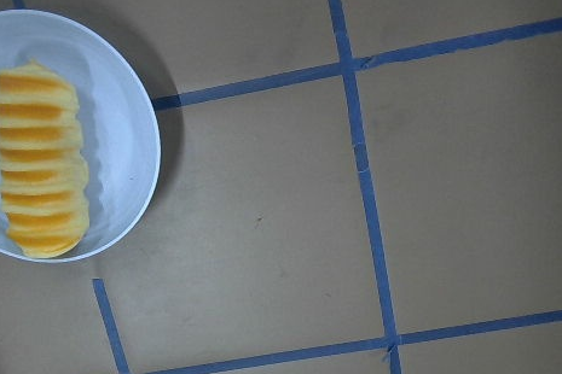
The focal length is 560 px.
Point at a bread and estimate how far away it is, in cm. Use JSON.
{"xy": [40, 162], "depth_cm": 42.6}
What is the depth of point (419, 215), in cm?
46.8
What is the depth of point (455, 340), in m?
0.494
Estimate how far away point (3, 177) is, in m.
0.435
